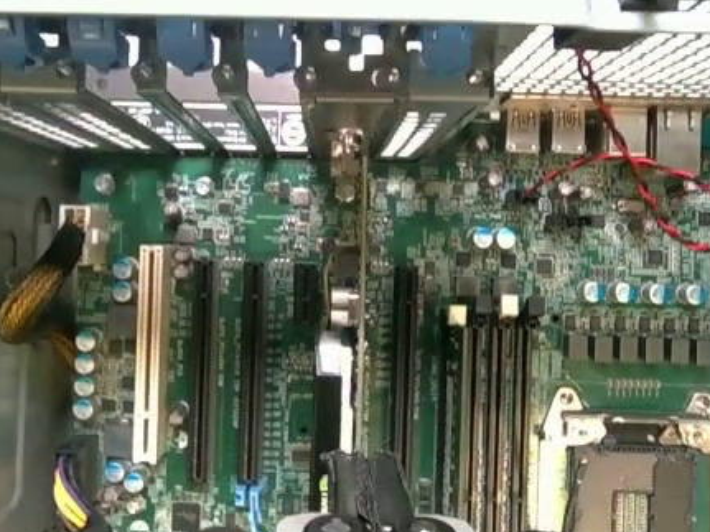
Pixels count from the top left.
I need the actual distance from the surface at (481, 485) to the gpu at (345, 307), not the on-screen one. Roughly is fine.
4 inches
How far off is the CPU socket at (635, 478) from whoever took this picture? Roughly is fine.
11 inches
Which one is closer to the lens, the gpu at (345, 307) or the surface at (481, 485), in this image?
the gpu at (345, 307)
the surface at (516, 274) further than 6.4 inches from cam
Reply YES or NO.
YES
